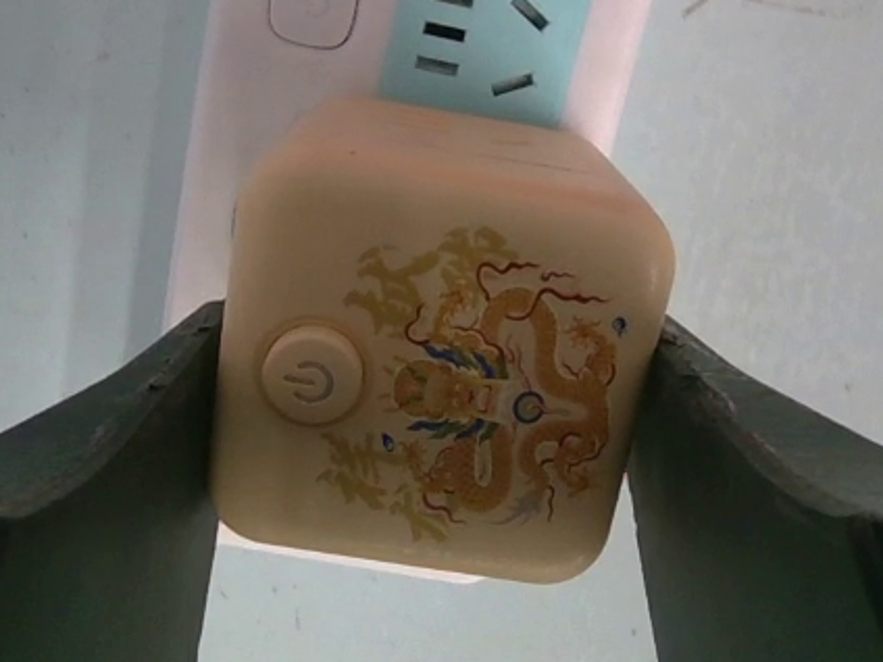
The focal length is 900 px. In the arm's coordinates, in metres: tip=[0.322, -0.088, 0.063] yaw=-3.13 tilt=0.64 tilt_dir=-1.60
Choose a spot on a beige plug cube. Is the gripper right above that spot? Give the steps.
Beige plug cube: at (450, 238)
Going straight down, the gripper lands at: (433, 330)
Offset right in the picture: about 0.001 m
Offset up in the picture: about 0.025 m
Picture right, in the arm's axes = (cos(yaw), sin(yaw)) = (cos(-3.13), sin(-3.13)) = (-1.000, -0.012)
Picture up, in the arm's axes = (-sin(yaw), cos(yaw)) = (0.012, -1.000)
Move = offset right * picture right + offset up * picture up = 0.001 * (-1.000, -0.012) + 0.025 * (0.012, -1.000) = (-0.001, -0.025) m
New position = tip + move = (0.322, -0.088) + (-0.001, -0.025) = (0.321, -0.113) m
Length of the move = sqrt((-0.001)^2 + (-0.025)^2) = 0.025 m
Lined up (within 0.02 m)? 0.025 >= 0.02, so no
